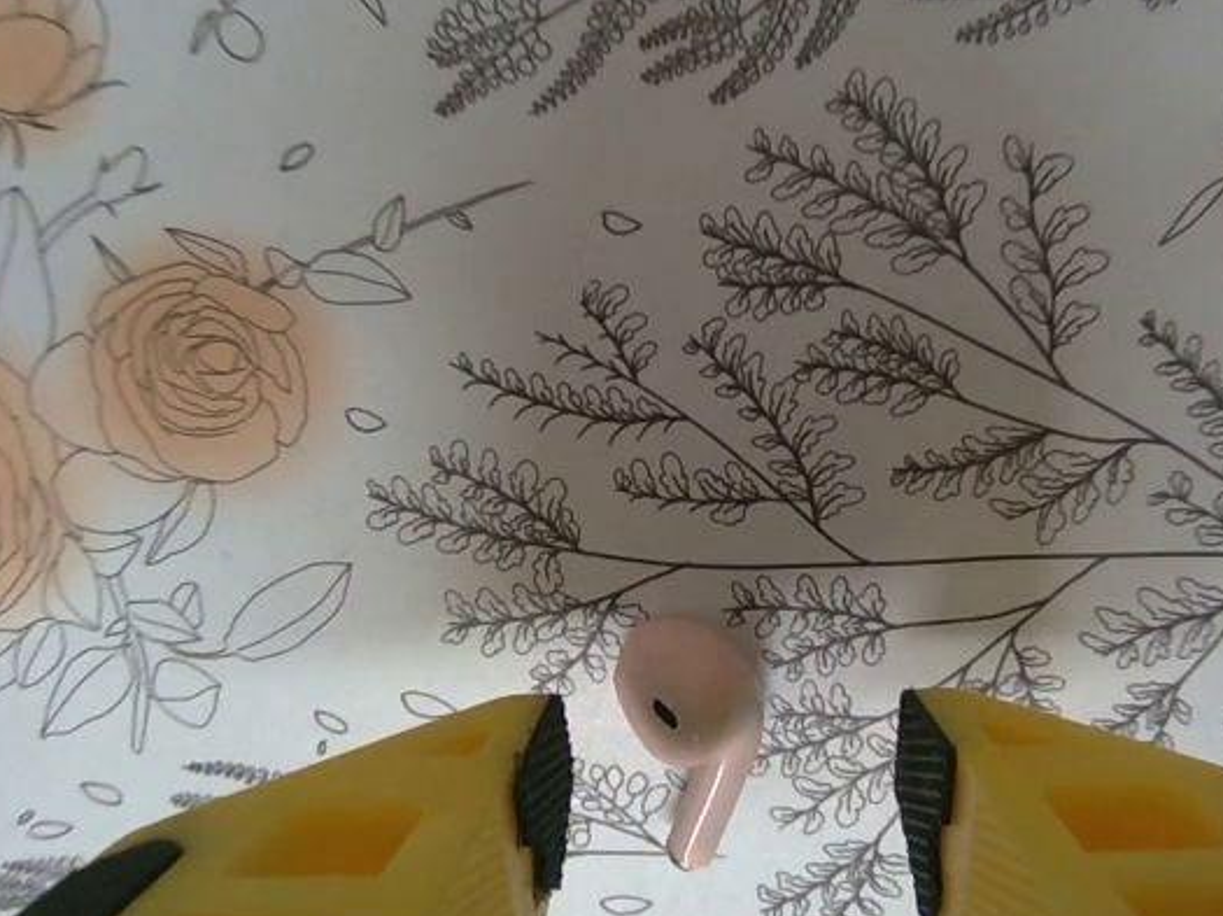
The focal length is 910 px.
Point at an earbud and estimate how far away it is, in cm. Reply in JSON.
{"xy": [688, 691], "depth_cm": 10.5}
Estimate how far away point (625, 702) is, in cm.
10.9
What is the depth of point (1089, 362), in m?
0.098
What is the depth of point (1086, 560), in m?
0.103
